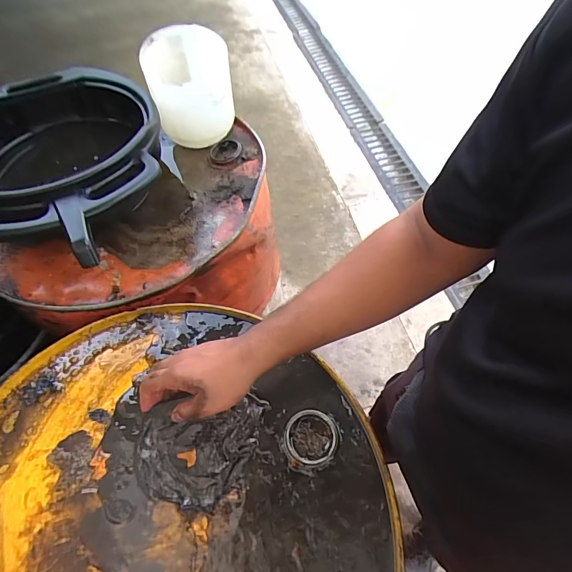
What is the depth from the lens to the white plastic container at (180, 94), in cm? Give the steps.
Edge pixels: (188, 24), (188, 148)
True size across the view: about 24.7 cm
Apparent size = 148 - 24 = 124 px
Focal length: about 370 px
Distance = focal length * true size / apparent size = 370 * 24.7 / 124 = 73.7 cm
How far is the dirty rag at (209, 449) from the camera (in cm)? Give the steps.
Edge pixels: (135, 444), (258, 444)
True size across the view: about 15.4 cm
Apparent size = 258 - 135 = 123 px
Distance = focal length * true size / apparent size = 370 * 15.4 / 123 = 46.3 cm
